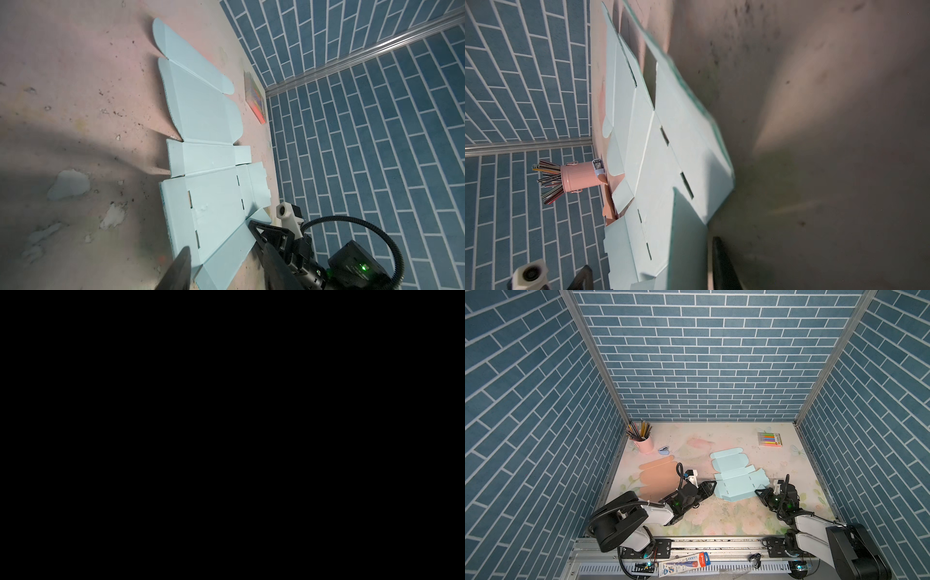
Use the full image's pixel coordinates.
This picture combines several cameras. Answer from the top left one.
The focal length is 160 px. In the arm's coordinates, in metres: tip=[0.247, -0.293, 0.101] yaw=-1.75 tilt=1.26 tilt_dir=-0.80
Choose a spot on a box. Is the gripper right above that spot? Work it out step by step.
Box: pixel (213, 200)
Where the gripper would land: (129, 249)
Gap right in the image ≈ 0.108 m
Gap up in the image ≈ 0.052 m
Image right, in the arm's axes = (cos(yaw), sin(yaw)) = (cos(-1.75), sin(-1.75)) = (-0.178, -0.984)
Image up, in the arm's axes = (-sin(yaw), cos(yaw)) = (0.984, -0.178)
Move = gap right × image right + gap up × image up = 0.108 × (-0.178, -0.984) + 0.052 × (0.984, -0.178) = (0.032, -0.116) m
Target = tip + move = (0.247, -0.293) + (0.032, -0.116) = (0.279, -0.409) m
Length of the move = √(0.032² + (-0.116)²) = 0.120 m
Lined up (within 0.02 m)? 0.120 ≥ 0.02, so no
